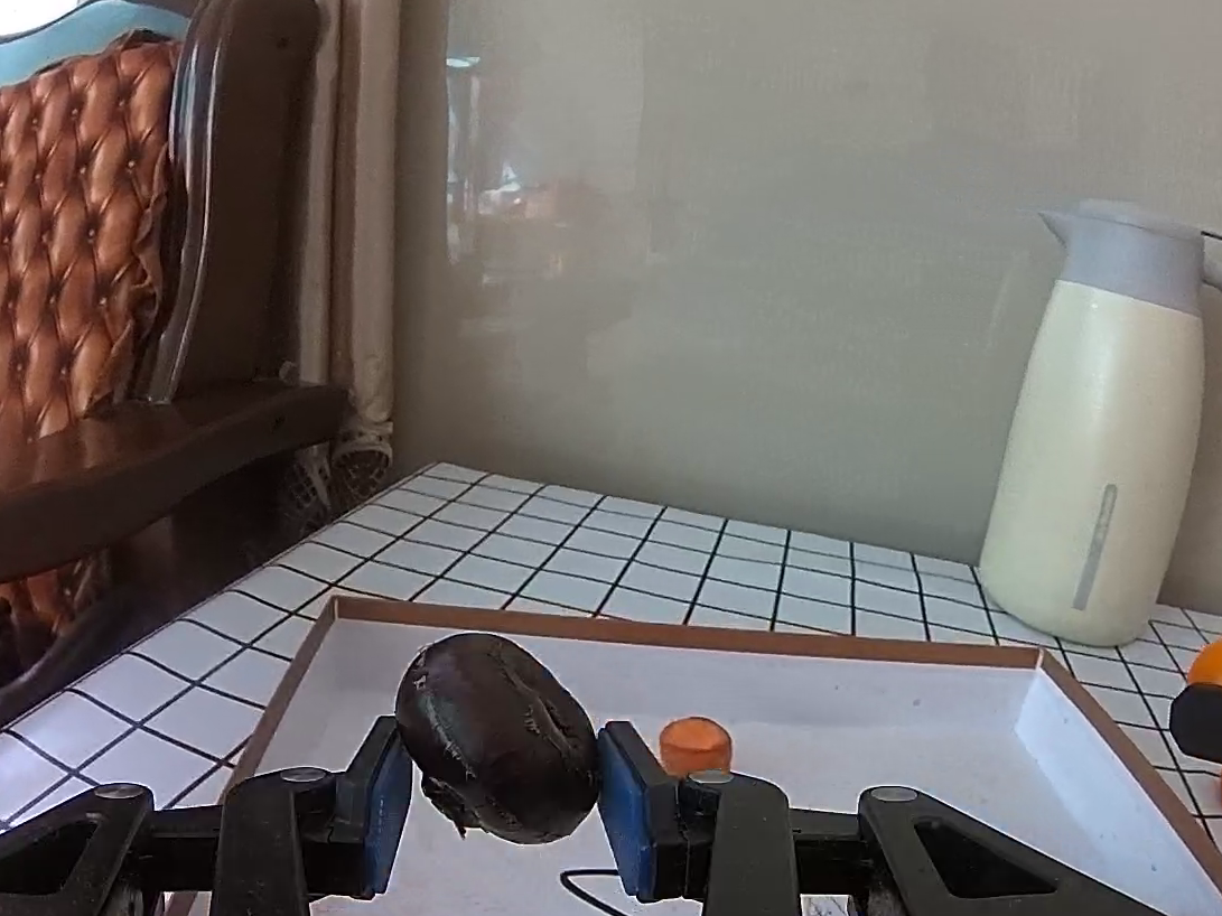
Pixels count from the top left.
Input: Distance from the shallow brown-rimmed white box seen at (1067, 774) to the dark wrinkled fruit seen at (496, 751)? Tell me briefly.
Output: It comes to 0.307 metres.
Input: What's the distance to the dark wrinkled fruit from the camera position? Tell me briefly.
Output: 0.129 metres.
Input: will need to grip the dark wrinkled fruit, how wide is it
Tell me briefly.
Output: My estimate is 0.040 metres.
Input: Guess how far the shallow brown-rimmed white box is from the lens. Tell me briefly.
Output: 0.298 metres, roughly.
